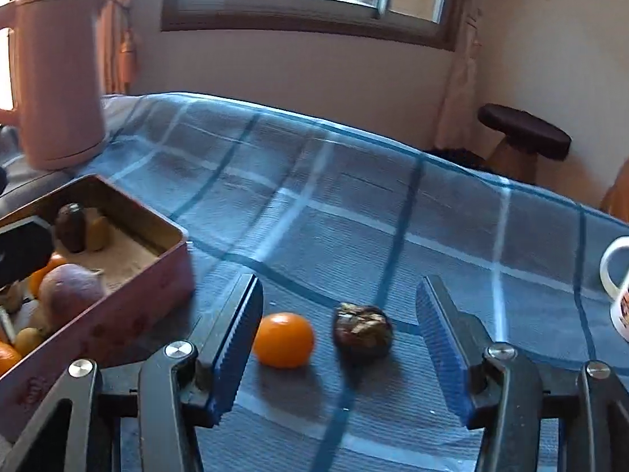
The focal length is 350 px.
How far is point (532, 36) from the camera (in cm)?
194.7
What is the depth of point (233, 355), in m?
0.082
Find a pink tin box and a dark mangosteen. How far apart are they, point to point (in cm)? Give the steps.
Pink tin box: at (118, 312), depth ≈ 17.2 cm
Dark mangosteen: at (362, 331), depth ≈ 21.0 cm
Offset across the image ≈ 15.0 cm
Depth offset = 21.0 − 17.2 = 3.8 cm
Straight-line distance = √(offset across the image² + depth offset²) = √(15.0² + 3.8²) = 15.5 cm
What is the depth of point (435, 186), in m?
0.366
